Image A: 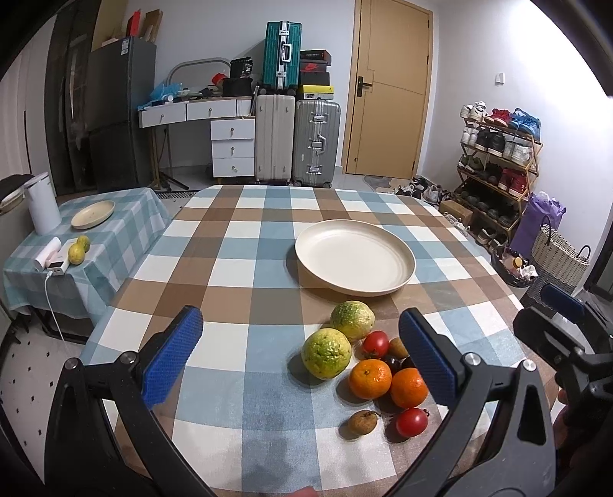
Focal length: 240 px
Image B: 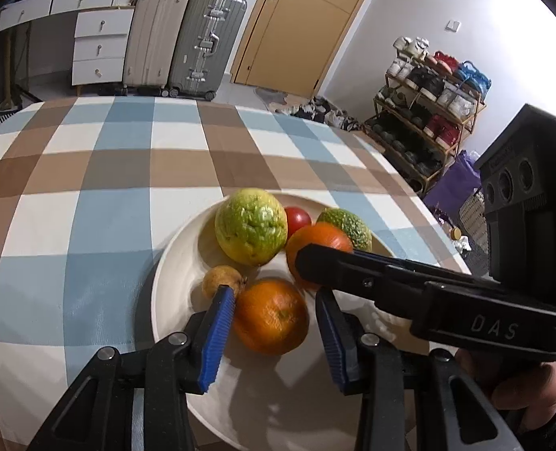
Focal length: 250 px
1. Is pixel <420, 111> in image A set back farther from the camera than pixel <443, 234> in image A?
Yes
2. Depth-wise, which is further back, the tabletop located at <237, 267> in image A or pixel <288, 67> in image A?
Pixel <288, 67> in image A
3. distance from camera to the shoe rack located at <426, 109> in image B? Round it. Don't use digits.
One hundred fifty-five centimetres
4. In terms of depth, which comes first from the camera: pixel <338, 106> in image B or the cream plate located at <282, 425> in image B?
The cream plate located at <282, 425> in image B
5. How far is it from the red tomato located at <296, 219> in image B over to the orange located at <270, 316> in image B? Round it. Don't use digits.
Ten centimetres
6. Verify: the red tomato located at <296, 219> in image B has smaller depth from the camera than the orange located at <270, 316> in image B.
No
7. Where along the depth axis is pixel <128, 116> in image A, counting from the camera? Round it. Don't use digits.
One hundred thirty-six centimetres
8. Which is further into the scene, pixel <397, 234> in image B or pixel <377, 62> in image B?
Pixel <377, 62> in image B
